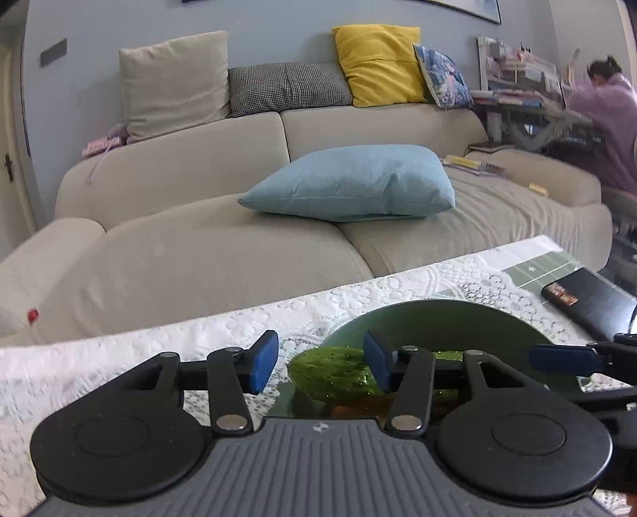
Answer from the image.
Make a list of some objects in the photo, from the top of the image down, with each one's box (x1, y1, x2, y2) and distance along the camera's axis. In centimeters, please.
yellow pillow: [332, 24, 425, 107], 102.9 cm
beige pillow: [119, 31, 229, 142], 89.0 cm
blue floral pillow: [414, 44, 473, 109], 107.4 cm
black checkered pillow: [229, 62, 353, 117], 99.8 cm
desk: [475, 99, 604, 152], 112.3 cm
beige sofa: [0, 105, 612, 346], 64.2 cm
light blue pillow: [238, 145, 455, 222], 57.3 cm
desk: [0, 237, 590, 517], 48.8 cm
green bowl: [270, 300, 581, 416], 24.1 cm

